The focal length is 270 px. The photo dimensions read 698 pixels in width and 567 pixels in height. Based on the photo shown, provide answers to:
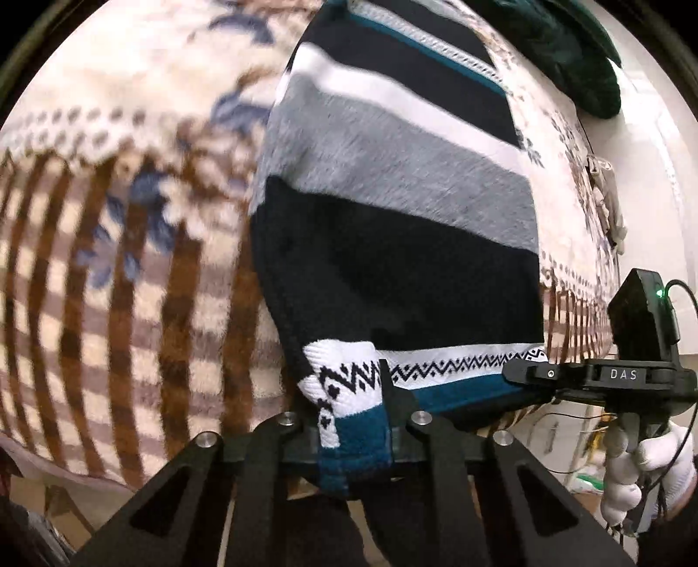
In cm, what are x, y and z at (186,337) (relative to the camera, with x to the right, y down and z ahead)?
(-6.3, 1.7, 8.9)

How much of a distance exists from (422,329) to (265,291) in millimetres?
81

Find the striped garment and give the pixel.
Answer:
[392,217]

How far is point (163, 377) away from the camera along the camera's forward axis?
0.275 ft

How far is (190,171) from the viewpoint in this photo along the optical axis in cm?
9.0

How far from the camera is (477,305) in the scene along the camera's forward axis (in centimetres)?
14.9

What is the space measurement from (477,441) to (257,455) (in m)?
0.068

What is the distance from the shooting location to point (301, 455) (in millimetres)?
68

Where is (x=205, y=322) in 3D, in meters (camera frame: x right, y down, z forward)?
(-0.056, 0.011, 0.093)

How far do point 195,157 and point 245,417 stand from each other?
0.114 m

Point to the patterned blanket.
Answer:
[109,261]

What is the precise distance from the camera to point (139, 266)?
81 mm

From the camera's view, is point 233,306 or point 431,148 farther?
point 431,148

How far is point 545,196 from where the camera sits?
221 mm

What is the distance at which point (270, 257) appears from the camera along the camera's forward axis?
10.1cm

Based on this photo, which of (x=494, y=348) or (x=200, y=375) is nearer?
(x=200, y=375)

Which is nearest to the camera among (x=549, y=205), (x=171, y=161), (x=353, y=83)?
(x=171, y=161)

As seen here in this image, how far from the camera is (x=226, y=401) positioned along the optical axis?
95 mm

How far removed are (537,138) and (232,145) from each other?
1.185 ft
